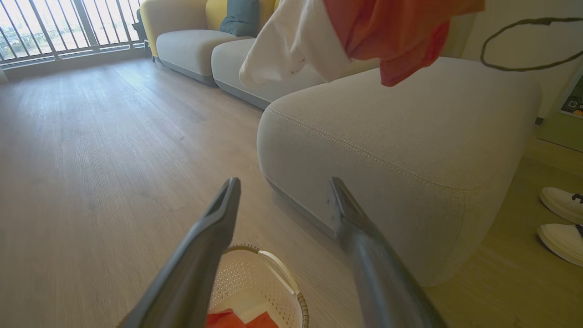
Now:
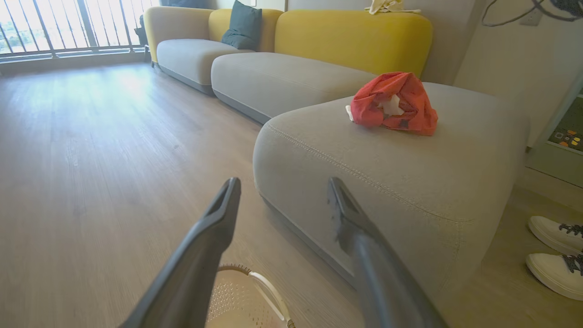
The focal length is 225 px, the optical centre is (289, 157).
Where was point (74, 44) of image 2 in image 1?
[75, 45]
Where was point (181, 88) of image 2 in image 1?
[183, 80]
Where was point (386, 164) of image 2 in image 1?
[388, 138]
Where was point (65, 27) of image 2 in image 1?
[65, 29]
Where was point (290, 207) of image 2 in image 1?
[296, 189]
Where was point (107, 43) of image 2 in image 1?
[107, 41]
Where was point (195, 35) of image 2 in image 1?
[193, 25]
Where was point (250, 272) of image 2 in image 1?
[260, 251]
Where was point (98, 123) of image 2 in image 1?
[105, 120]
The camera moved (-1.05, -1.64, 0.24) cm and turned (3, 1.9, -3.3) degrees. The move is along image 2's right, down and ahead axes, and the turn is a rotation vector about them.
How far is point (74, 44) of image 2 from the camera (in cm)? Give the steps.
Match in image 1: (75, 45)
Lens distortion: too large to triangulate
Estimated depth ≈ 247.8 cm
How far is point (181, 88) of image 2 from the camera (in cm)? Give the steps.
Match in image 1: (183, 80)
Lens distortion: small
Without the rotation = (183, 80) rotated by (-3, -1.9, 3.3) degrees = (180, 86)
Disparity in y = 86 - 88 = -2 px, too small to triangulate
Estimated depth ≈ 194.9 cm
